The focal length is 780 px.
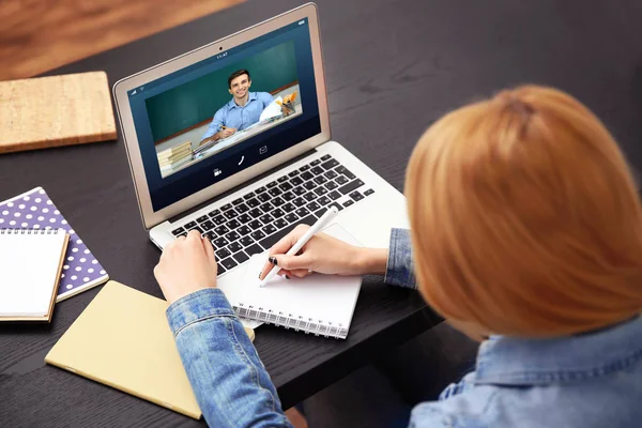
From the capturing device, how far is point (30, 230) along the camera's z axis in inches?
45.7

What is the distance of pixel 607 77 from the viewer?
1.44 metres

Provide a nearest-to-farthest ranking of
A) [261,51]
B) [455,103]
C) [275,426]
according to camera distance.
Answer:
[275,426] < [261,51] < [455,103]

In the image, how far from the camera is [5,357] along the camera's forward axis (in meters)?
1.02

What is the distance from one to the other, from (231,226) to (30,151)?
0.41m

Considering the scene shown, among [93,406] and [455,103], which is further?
[455,103]

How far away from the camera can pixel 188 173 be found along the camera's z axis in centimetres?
119

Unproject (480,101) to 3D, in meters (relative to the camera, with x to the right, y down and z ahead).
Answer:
(0.16, -0.11, 0.77)

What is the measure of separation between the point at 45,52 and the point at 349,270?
2156mm

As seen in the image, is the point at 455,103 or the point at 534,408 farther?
the point at 455,103

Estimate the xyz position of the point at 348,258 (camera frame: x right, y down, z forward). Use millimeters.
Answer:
(38, 62, 1091)

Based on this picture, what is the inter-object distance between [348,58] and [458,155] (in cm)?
84

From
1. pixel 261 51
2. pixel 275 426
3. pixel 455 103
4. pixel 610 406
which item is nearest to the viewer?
pixel 610 406

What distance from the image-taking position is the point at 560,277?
2.34 feet

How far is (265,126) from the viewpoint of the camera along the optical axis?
4.07 ft

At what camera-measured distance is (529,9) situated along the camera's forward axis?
5.26ft

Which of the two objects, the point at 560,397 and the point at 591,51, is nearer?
the point at 560,397

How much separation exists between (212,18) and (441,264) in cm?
98

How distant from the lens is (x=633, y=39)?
4.96ft

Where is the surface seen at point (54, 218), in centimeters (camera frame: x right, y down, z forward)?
(-41, 1, 121)

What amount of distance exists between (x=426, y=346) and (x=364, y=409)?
6.0 inches

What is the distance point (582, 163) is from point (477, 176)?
0.09m

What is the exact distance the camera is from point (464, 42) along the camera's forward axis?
60.6 inches
